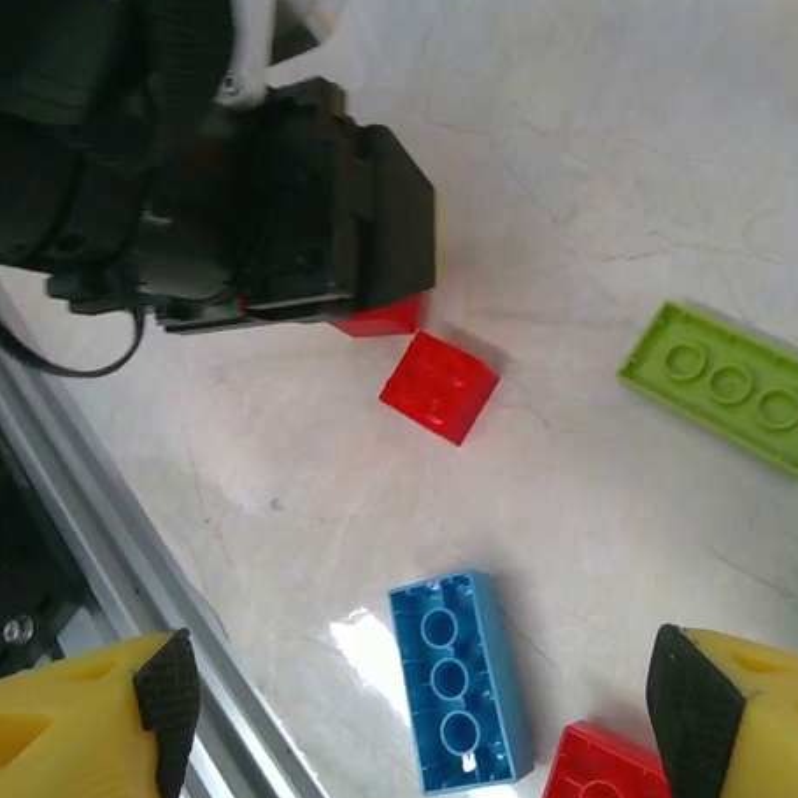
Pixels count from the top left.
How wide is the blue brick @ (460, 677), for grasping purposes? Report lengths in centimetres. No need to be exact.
Approximately 4 cm
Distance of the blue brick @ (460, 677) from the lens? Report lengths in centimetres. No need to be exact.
Approximately 22 cm
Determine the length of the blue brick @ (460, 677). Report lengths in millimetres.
Approximately 63 mm
